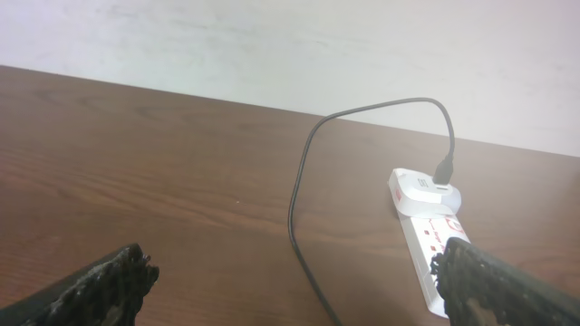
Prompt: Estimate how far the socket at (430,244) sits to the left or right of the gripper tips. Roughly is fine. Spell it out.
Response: Right: fifteen centimetres

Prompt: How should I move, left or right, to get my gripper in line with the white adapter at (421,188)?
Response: Right

